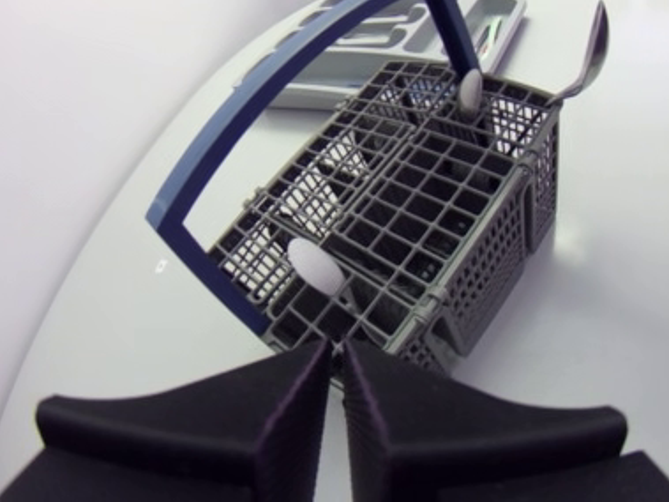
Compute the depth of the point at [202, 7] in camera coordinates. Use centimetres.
It's about 72.4 cm away.
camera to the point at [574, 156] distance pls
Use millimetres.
Somewhere near 317 mm.
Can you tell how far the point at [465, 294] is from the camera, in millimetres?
Roughly 207 mm.
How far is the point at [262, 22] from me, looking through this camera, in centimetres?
I'd estimate 87.0 cm.
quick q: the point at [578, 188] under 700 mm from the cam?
yes
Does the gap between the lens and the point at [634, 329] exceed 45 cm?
no
